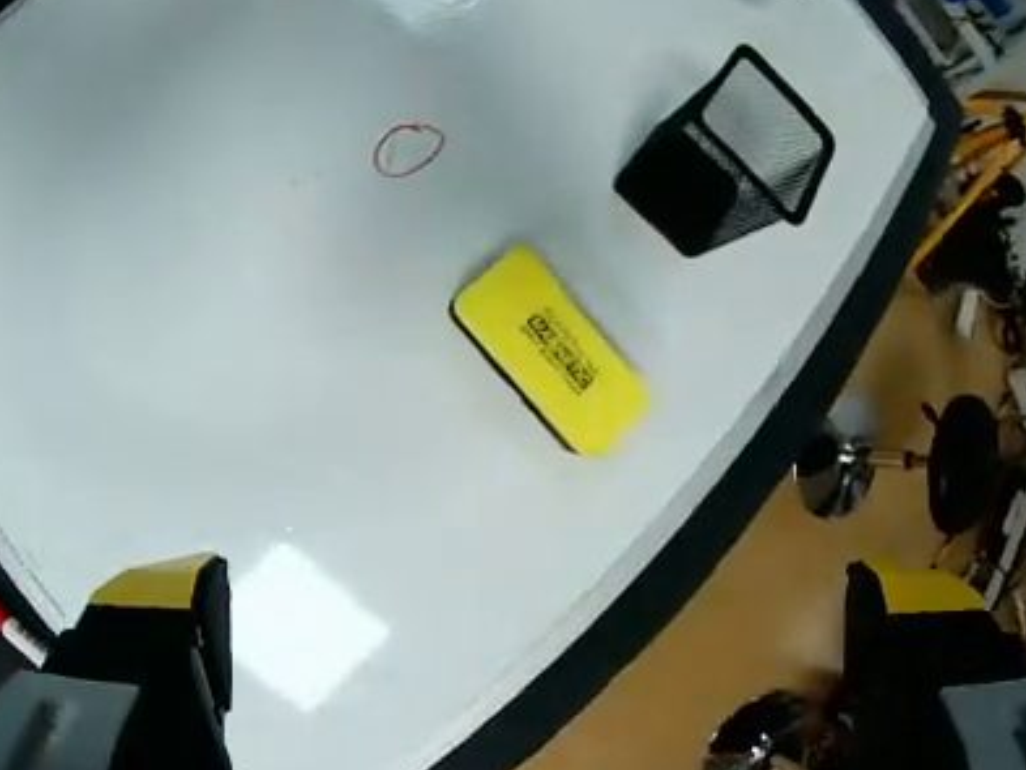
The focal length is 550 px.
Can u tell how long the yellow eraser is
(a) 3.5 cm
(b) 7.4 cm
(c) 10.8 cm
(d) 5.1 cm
(c) 10.8 cm
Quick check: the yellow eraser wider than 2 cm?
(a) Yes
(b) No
(a) Yes
